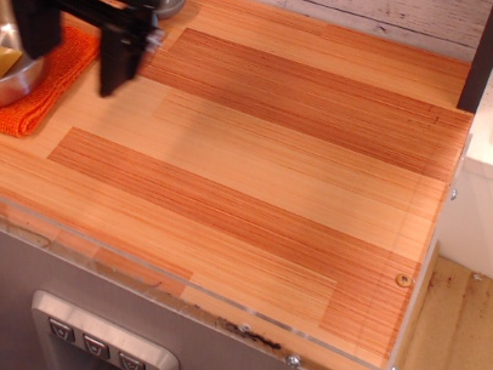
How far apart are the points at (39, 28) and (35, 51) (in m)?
0.014
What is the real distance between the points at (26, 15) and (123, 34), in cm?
6.7
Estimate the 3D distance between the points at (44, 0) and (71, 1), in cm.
2.1
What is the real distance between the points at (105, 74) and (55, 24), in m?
0.059
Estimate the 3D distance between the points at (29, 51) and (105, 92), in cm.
5.5
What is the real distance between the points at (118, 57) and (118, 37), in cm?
1.3
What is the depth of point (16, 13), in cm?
40.8
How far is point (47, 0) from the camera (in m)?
0.401
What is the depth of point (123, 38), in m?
0.370
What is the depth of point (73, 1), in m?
0.389
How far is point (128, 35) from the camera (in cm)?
37.3
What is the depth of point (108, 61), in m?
0.381
